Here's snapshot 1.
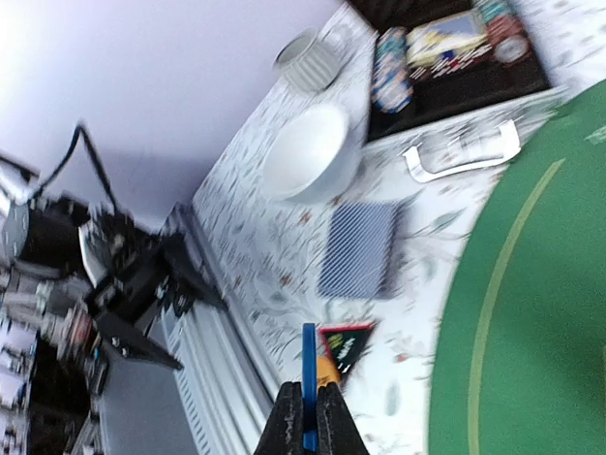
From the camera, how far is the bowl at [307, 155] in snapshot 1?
38.3 cm
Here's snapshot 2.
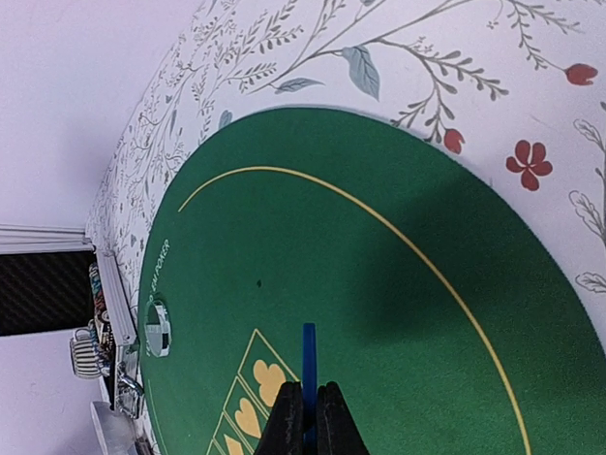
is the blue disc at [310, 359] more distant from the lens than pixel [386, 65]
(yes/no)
no
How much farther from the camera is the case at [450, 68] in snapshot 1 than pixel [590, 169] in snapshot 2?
22.4 cm
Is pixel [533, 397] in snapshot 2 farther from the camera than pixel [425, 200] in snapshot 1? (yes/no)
no
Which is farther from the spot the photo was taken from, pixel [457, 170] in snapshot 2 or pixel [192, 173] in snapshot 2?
pixel [192, 173] in snapshot 2
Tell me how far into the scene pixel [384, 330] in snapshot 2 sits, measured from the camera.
13.0 cm
